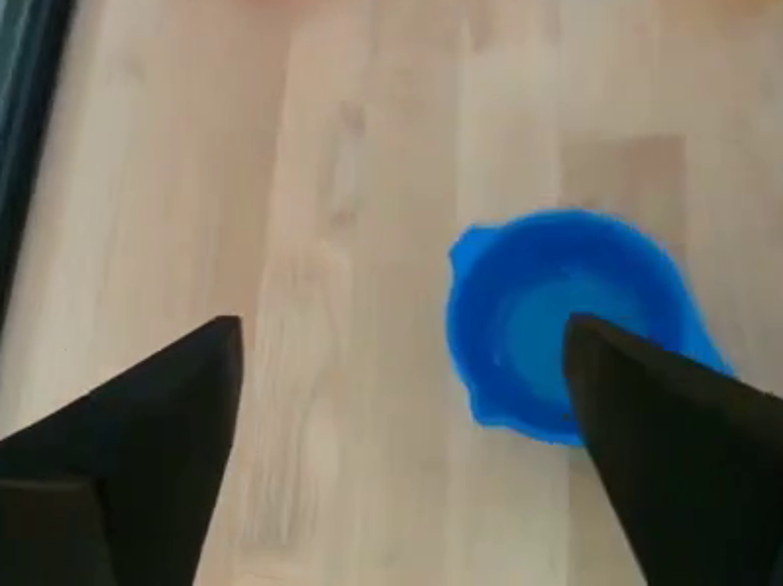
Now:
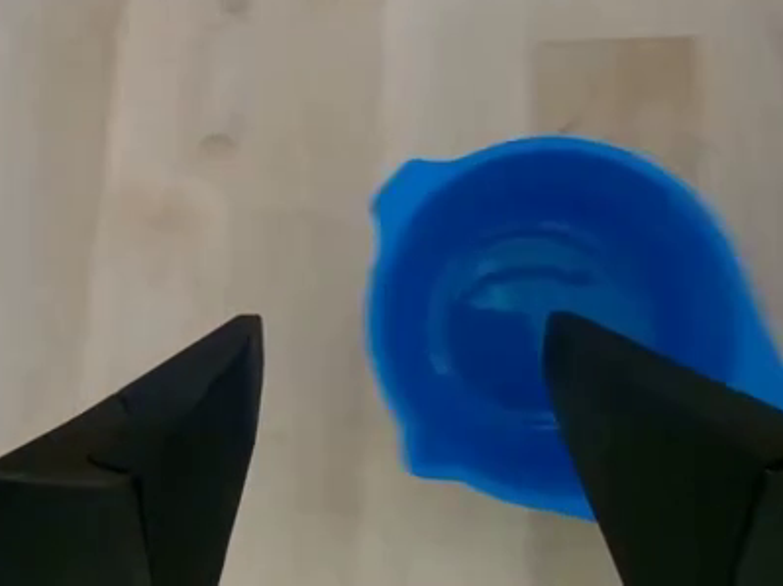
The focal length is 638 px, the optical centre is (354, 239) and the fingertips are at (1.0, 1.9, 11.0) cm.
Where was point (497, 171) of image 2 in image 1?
[528, 233]
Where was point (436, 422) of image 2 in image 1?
[493, 389]
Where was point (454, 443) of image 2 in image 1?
[504, 401]
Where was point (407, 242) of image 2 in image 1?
[472, 279]
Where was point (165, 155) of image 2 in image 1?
[307, 228]
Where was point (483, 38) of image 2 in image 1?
[528, 140]
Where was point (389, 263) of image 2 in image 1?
[461, 294]
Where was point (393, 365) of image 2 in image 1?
[465, 356]
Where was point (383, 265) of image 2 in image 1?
[457, 295]
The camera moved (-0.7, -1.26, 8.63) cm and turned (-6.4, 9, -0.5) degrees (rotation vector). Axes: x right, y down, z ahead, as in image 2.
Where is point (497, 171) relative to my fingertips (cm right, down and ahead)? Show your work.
Same point in image 1: (528, 233)
Lens distortion: small
Without the rotation = (528, 233) rotated by (6.4, -9, 0.5) degrees = (425, 164)
Disparity in x = 425 − 497 = -72 px
Pixels from centre = 425 − 354 = 71 px
Depth = (focal length × move right − pixels from centre × move ahead) ÷ disparity = (638 × (-0.7) − 71 × 8.63) ÷ (-72) = (-446.6 − 612.73) ÷ (-72) = -1059.33 ÷ (-72) = 14.7 cm
Right of the camera = (x − centre x) × depth ÷ focal length = (497 − 354) × 14.7 ÷ 638 = 3.3 cm
Down from the camera = (y − centre y) × depth ÷ focal length = (171 − 239) × 14.7 ÷ 638 = -1.6 cm
Offset = (right, down, depth) − fingertips = (3.3, -1.6, 14.7) − (1.0, 1.9, 11.0) = (2.3, -3.5, 3.7) cm
If I closed now, would that point be between the fingertips? no
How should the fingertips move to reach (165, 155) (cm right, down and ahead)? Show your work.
Same point in image 1: (307, 228)
Lens distortion: small
Without the rotation = (307, 228) rotated by (6.4, -9, 0.5) degrees = (204, 154)
Disparity in x = 204 − 165 = 39 px
Pixels from centre = 204 − 354 = -150 px
Depth = (focal length × move right − pixels from centre × move ahead) ÷ disparity = (638 × (-0.7) − (-150) × 8.63) ÷ 39 = (-446.6 − (-1294.5)) ÷ 39 = 847.9 ÷ 39 = 21.7 cm
Right of the camera = (x − centre x) × depth ÷ focal length = (165 − 354) × 21.7 ÷ 638 = -6.4 cm
Down from the camera = (y − centre y) × depth ÷ focal length = (155 − 239) × 21.7 ÷ 638 = -2.9 cm
Offset = (right, down, depth) − fingertips = (-6.4, -2.9, 21.7) − (1.0, 1.9, 11.0) = (-7.4, -4.8, 10.7) cm
If I closed now, would that point be between the fingertips? no
